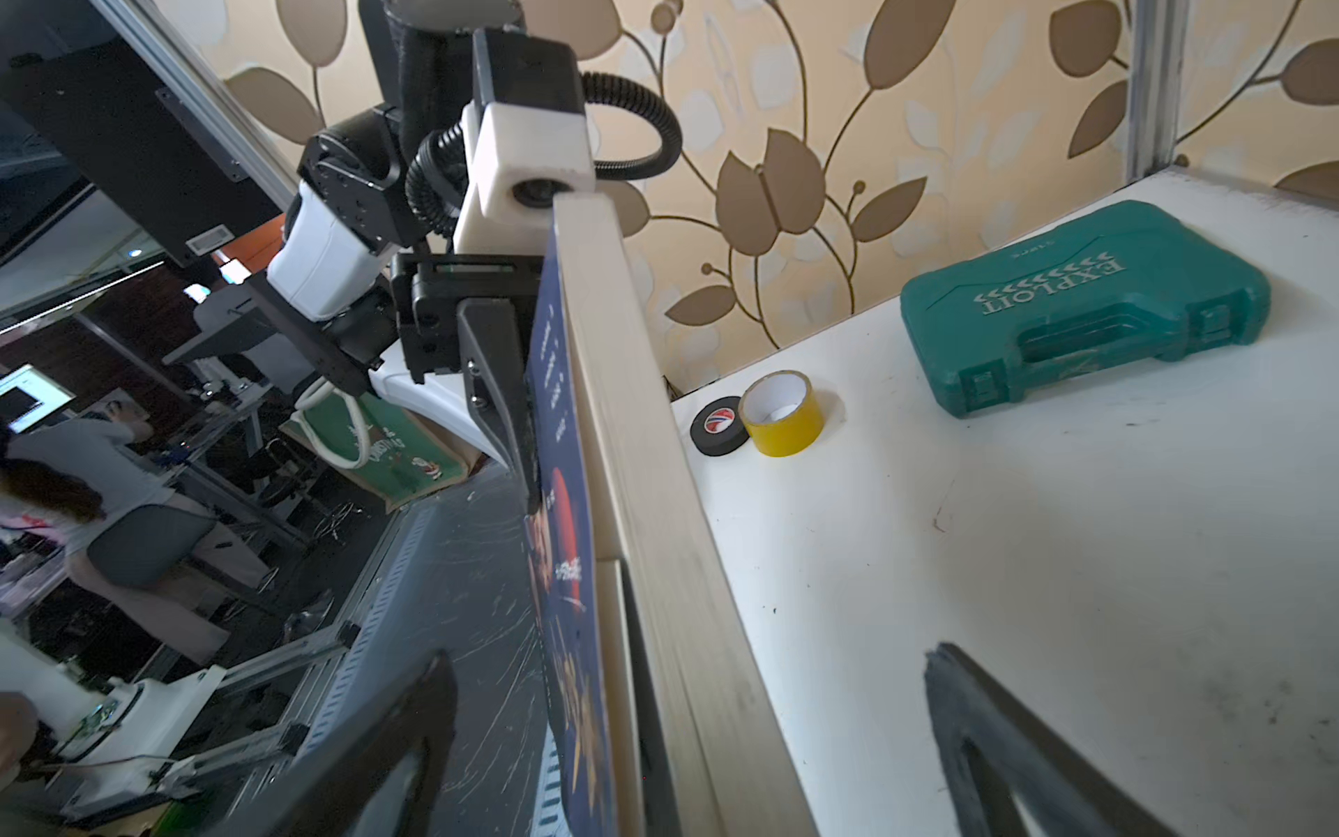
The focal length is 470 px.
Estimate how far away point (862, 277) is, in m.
0.736
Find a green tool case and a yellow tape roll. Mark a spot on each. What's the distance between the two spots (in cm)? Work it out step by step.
Green tool case: pixel (1113, 289), depth ≈ 42.3 cm
Yellow tape roll: pixel (778, 405), depth ≈ 57.5 cm
Gap in the image plane ≈ 28.7 cm
Depth gap = 57.5 - 42.3 = 15.2 cm
Straight-line distance = sqrt(gap in the image plane^2 + depth gap^2) = sqrt(28.7^2 + 15.2^2) = 32.5 cm
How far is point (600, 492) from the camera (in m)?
0.099
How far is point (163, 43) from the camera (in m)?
0.535
